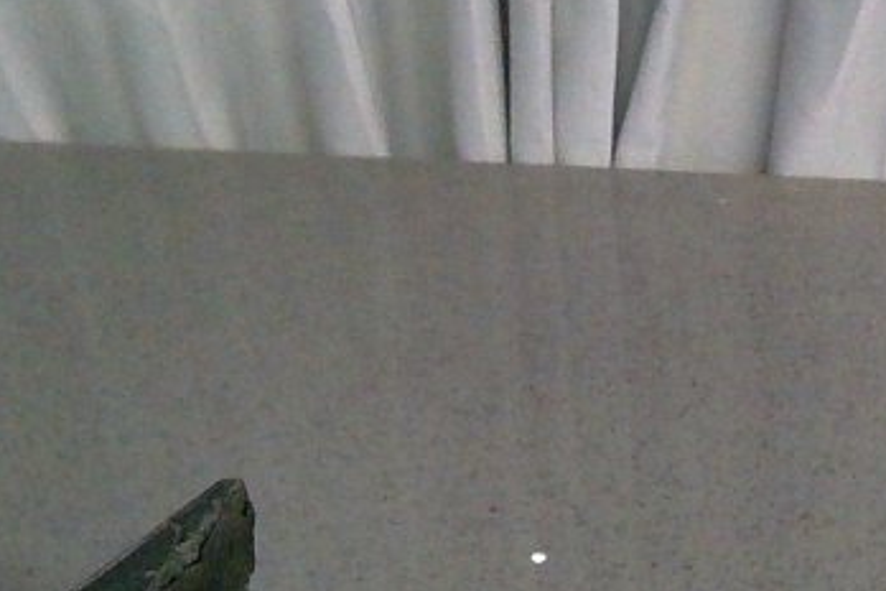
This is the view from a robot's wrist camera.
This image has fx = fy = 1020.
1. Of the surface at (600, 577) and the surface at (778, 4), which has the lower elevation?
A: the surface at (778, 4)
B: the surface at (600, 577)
B
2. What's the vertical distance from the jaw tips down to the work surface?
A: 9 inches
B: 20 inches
A
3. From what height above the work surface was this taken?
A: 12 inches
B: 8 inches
A
